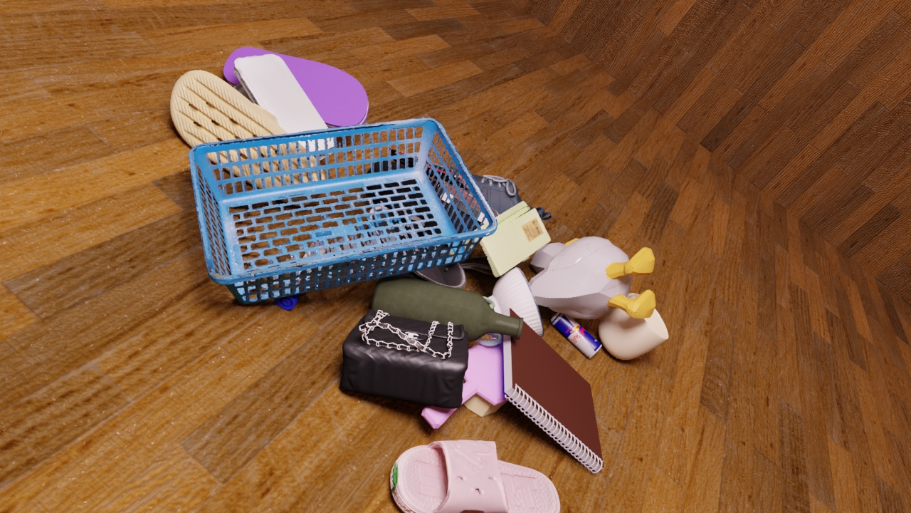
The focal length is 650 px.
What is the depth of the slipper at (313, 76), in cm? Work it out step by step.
Edges: (229, 54), (368, 113)
True size across the view ≈ 27.1 cm
Size in pixels = √((368 - 229)² + (113 - 54)²) = 151 px
Distance from the camera = focal length · true size / size in pixels = 650 · 27.1 / 151 = 116.7 cm
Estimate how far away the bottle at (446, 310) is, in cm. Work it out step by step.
Edges: (377, 285), (521, 331)
True size across the view ≈ 21.1 cm
Size in pixels = √((521 - 377)² + (331 - 285)²) = 151 px
Distance from the camera = focal length · true size / size in pixels = 650 · 21.1 / 151 = 90.8 cm
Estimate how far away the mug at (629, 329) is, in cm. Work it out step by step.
Edges: (599, 338), (660, 314)
True size across the view ≈ 11.7 cm
Size in pixels = √((660 - 599)² + (338 - 314)²) = 66 px
Distance from the camera = focal length · true size / size in pixels = 650 · 11.7 / 66 = 115.2 cm
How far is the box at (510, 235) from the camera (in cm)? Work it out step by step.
Edges: (481, 248), (543, 210)
True size across the view ≈ 12.1 cm
Size in pixels = √((543 - 481)² + (248 - 210)²) = 73 px
Distance from the camera = focal length · true size / size in pixels = 650 · 12.1 / 73 = 107.7 cm
